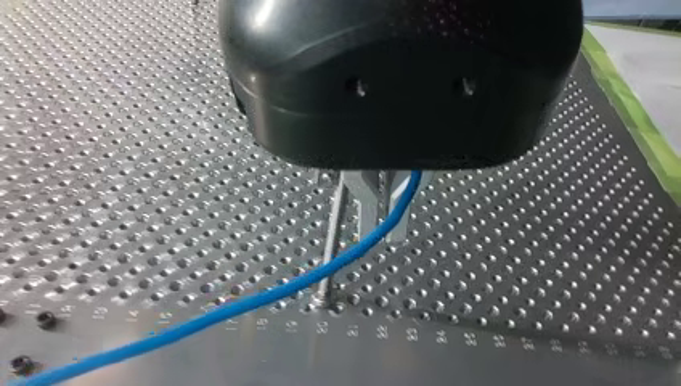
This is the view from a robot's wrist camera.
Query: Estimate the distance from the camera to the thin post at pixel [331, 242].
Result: 11.6 inches
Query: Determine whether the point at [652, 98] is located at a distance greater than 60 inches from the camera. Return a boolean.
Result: false
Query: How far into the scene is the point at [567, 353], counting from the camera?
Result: 13.0 inches
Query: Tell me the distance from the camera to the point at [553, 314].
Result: 13.8 inches
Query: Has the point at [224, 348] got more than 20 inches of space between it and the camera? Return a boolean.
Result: false
